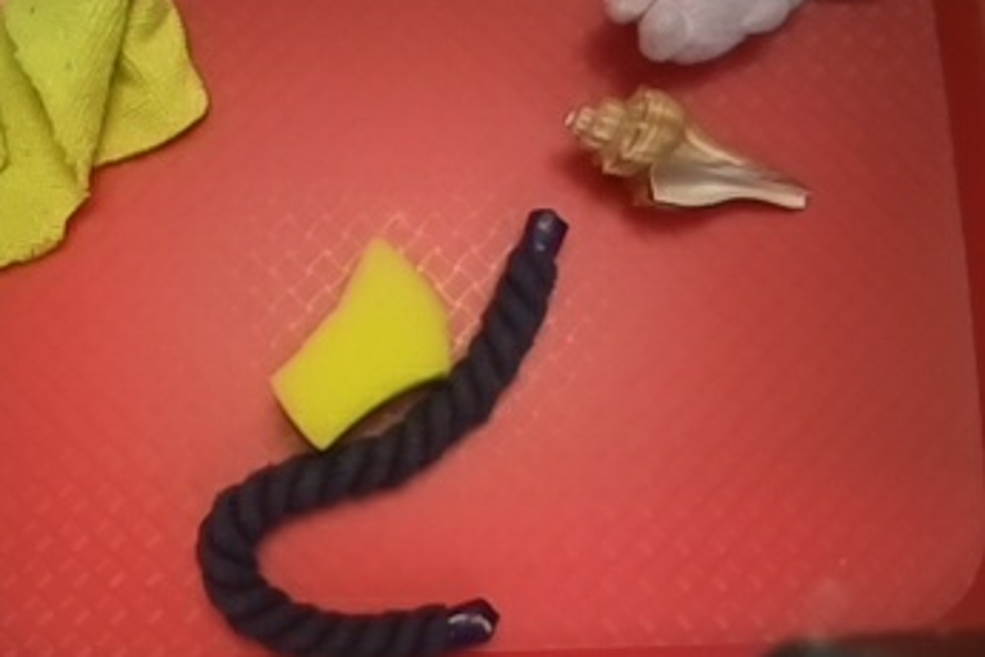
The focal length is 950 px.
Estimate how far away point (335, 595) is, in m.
0.274
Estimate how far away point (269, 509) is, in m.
0.268
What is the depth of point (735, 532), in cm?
27.7
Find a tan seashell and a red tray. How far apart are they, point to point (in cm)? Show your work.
Tan seashell: at (643, 138), depth ≈ 26.8 cm
Red tray: at (775, 424), depth ≈ 28.1 cm
Gap across the image ≈ 9.2 cm
Depth gap = 28.1 - 26.8 = 1.3 cm
Distance = sqrt(gap across the image^2 + depth gap^2) = sqrt(9.2^2 + 1.3^2) = 9.3 cm
